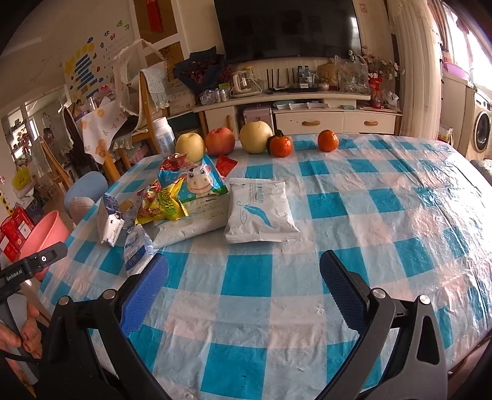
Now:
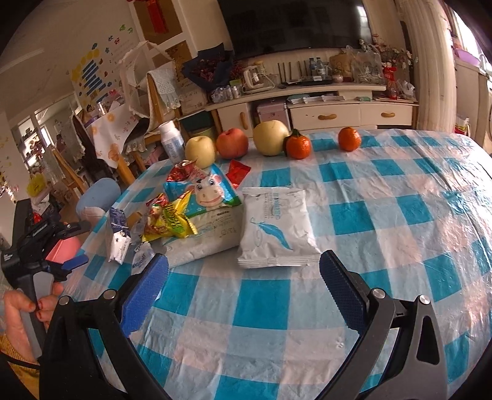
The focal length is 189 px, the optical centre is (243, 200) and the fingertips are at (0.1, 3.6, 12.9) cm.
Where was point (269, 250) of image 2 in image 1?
[253, 227]
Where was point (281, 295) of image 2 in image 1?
[264, 267]
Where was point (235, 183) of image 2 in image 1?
[222, 175]
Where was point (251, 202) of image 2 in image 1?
[238, 190]
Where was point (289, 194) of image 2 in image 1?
[271, 184]
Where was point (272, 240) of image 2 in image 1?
[256, 219]
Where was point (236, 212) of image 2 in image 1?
[222, 199]
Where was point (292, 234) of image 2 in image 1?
[273, 215]
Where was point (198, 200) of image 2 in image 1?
[189, 187]
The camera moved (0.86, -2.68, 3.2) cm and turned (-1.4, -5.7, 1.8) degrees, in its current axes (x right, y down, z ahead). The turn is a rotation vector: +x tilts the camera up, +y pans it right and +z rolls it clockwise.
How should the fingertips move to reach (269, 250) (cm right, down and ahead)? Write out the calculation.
Match in image 1: (253, 227)
Lens distortion: small
With the camera's turn undone = (253, 227) rotated by (1.4, 5.7, -1.8) degrees = (273, 222)
Parallax in y = 222 - 250 = -28 px
Pixels from centre = 222 - 200 = 22 px
Depth = (focal length * move down - pixels from centre * move ahead) / parallax = (189 * (-2.68) - 22 * 3.2) / (-28) = (-506.52 - 70.4) / (-28) = -576.92 / (-28) = 20.6 cm
Right of the camera ≈ 3.0 cm
Down from the camera ≈ 5.6 cm
Offset = (right, down, depth) - fingertips = (3.0, 5.6, 20.6) - (0.1, 3.6, 12.9) = (2.9, 2.0, 7.7) cm
Would the fingertips close on that exact spot? no
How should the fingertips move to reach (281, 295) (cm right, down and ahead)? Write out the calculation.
Match in image 1: (264, 267)
Lens distortion: too large to triangulate
Estimated depth ≈ 17.7 cm
Right of the camera ≈ 4.0 cm
Down from the camera ≈ 9.9 cm
Offset = (right, down, depth) - fingertips = (4.0, 9.9, 17.7) - (0.1, 3.6, 12.9) = (3.9, 6.3, 4.8) cm
Would the fingertips close on that exact spot? no
